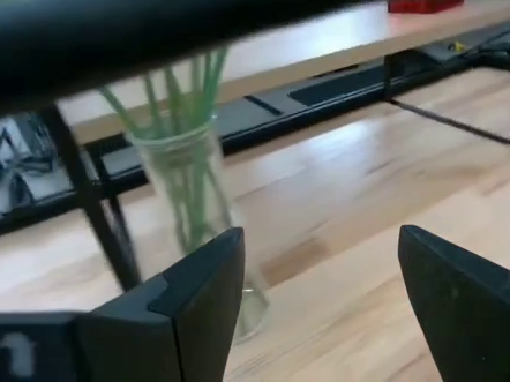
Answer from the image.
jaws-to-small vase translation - 3 in left, 0 in up, 3 in forward.
